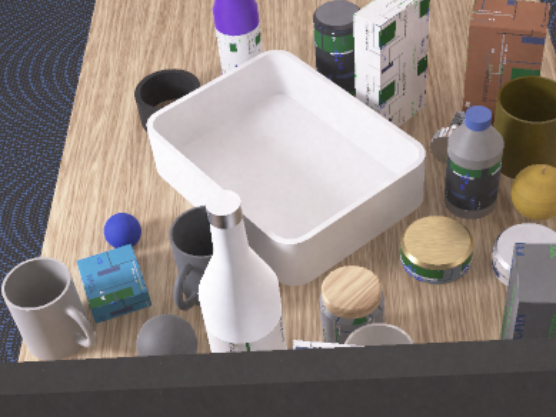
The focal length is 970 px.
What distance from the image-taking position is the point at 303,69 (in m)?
1.317

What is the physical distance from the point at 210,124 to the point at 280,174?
13.5cm

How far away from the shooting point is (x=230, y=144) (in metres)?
1.326

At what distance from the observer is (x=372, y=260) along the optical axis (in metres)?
1.166

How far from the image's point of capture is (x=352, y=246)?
1.168 meters

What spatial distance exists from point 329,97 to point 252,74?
4.61 inches

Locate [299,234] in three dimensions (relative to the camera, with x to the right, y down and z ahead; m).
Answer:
(0.026, 0.033, 1.200)

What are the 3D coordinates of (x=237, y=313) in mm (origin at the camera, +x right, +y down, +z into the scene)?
(-37, 96, 882)

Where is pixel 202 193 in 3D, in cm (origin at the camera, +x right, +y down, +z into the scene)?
(-9.4, -1.8, 120.7)

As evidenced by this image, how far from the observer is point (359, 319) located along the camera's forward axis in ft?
3.276

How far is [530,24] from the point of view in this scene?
120.3 centimetres

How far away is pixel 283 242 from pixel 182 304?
0.134 meters

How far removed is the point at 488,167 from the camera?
113.9 cm

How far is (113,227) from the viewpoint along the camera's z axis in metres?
1.181

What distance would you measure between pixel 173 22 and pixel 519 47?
0.569m

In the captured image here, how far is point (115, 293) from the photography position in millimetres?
1127
